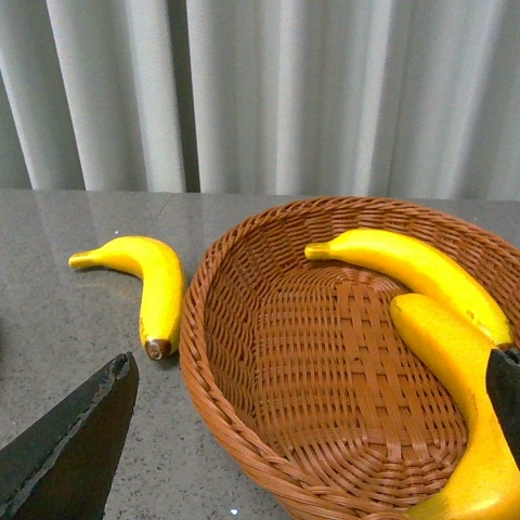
Question: In an upside-down mirrored copy of this picture, flipped only top to bottom, which half holds the bright-yellow banana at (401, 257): right or left?
a: left
b: right
Answer: b

Question: If someone accidentally deleted half the image and the bright-yellow banana survived, which half went, left or right?
a: left
b: right
Answer: a

